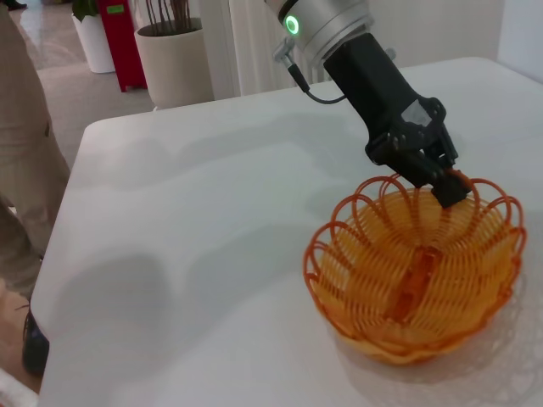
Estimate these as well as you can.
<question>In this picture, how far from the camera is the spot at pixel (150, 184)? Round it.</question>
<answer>approximately 0.53 metres</answer>
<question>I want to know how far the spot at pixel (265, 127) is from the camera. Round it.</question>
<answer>approximately 0.63 metres</answer>
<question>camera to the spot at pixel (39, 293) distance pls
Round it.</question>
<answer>approximately 0.40 metres</answer>
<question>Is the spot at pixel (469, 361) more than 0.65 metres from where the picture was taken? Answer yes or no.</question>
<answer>no</answer>
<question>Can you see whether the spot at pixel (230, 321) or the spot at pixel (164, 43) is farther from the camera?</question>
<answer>the spot at pixel (164, 43)</answer>
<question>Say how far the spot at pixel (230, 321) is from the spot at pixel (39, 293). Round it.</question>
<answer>approximately 0.16 metres</answer>
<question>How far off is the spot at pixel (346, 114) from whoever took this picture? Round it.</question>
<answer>approximately 0.63 metres</answer>
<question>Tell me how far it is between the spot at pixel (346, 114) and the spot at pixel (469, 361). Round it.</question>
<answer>approximately 0.39 metres</answer>
